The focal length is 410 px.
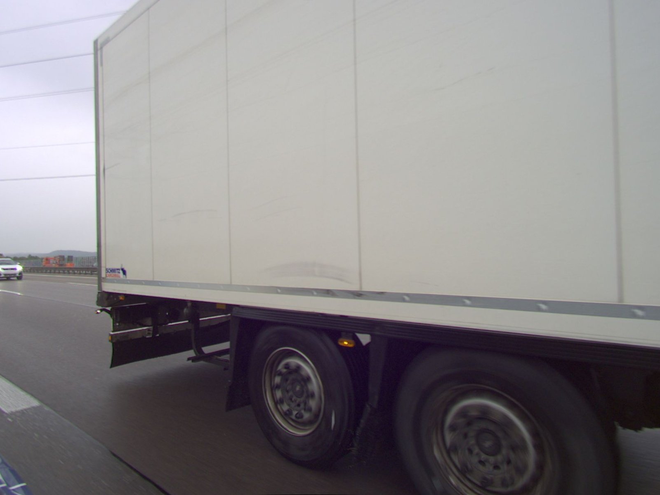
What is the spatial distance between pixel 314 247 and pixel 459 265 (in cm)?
92

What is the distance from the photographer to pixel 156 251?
150 inches

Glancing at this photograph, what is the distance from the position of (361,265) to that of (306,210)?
0.52m

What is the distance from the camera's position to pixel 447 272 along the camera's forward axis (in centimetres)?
206

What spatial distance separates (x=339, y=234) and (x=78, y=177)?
410 centimetres

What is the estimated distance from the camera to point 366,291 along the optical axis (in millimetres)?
2347

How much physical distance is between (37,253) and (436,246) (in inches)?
229

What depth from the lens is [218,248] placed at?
126 inches

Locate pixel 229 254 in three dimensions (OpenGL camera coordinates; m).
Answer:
(-0.78, -0.05, -3.13)

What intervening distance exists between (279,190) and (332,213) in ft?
1.46

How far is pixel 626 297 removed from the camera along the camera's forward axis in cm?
161

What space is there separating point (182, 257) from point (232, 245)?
2.29 feet

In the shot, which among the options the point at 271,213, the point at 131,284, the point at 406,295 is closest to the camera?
the point at 406,295

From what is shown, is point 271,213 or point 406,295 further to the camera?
point 271,213

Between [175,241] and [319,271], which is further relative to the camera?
[175,241]

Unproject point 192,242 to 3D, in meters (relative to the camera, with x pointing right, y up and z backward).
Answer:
(-1.17, 0.04, -3.45)

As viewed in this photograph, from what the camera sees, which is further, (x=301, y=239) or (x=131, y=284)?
(x=131, y=284)

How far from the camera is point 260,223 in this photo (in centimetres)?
284

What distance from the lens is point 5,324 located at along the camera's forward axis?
9687 millimetres

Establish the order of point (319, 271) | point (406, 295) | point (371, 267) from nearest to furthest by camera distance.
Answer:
point (406, 295) < point (371, 267) < point (319, 271)

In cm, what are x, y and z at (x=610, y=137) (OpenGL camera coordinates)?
(109, 42, -166)

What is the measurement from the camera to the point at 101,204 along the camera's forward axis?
449 centimetres

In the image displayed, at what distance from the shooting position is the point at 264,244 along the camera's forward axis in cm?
283
